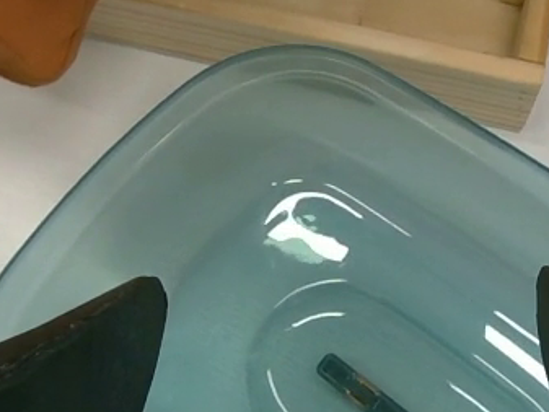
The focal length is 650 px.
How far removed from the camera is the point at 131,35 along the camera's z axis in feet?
1.437

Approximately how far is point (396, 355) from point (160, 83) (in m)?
0.233

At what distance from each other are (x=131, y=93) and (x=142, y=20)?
0.157ft

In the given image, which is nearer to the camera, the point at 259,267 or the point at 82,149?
the point at 259,267

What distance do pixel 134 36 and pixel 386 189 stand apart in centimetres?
19.7

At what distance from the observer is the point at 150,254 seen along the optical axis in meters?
0.354

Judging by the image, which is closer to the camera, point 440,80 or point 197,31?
point 440,80

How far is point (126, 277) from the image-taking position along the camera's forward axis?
347 mm

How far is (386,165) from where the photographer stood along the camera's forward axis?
38.2 cm

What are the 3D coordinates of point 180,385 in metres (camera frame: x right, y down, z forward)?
(-0.049, 0.095, 0.351)

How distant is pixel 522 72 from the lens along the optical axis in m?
0.349

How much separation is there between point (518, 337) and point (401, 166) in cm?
11.9

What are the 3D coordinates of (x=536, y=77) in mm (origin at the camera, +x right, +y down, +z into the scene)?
(148, -73, 346)

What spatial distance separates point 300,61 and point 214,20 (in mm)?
98

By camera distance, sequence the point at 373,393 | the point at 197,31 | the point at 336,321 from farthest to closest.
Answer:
the point at 197,31 → the point at 336,321 → the point at 373,393

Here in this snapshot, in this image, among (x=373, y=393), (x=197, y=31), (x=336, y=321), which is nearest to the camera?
(x=373, y=393)

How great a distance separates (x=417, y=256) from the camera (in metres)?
0.361

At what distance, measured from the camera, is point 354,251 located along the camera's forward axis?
0.367 m

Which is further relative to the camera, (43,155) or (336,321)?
(43,155)

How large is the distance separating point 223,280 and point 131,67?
0.547 feet

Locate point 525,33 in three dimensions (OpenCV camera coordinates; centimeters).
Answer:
(14.7, -10.2, 36.2)

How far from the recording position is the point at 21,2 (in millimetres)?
311

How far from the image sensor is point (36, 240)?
307 millimetres
